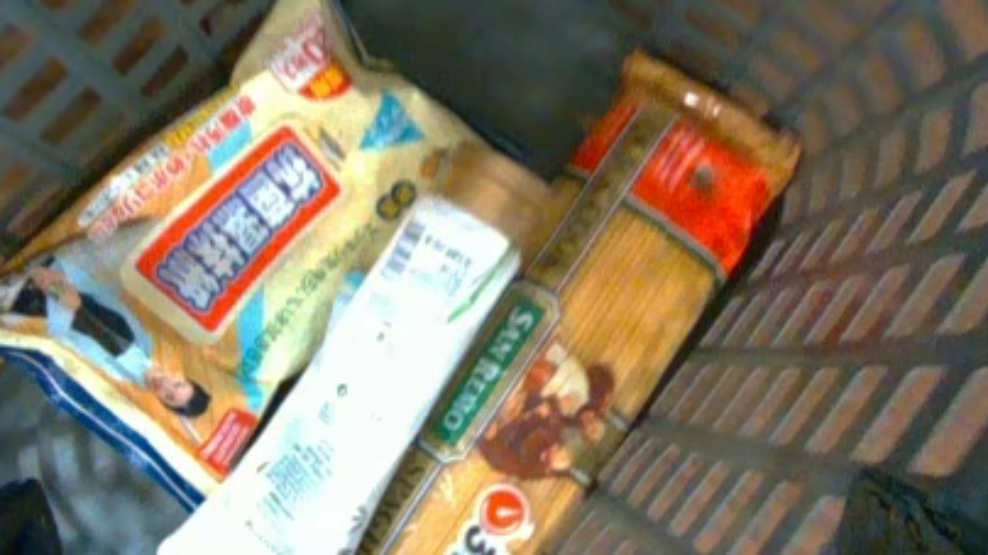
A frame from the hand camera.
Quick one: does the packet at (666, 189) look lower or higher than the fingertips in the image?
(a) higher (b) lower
a
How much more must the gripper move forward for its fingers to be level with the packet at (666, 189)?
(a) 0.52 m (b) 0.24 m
b
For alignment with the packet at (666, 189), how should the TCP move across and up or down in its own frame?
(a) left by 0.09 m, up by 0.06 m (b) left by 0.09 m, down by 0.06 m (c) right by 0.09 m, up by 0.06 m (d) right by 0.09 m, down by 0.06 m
d
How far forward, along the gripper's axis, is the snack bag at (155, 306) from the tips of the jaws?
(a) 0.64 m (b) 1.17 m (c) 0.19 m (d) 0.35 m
c
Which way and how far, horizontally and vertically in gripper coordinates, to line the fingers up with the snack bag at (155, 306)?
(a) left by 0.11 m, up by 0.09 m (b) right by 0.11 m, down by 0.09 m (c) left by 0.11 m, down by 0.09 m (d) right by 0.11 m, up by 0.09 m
c
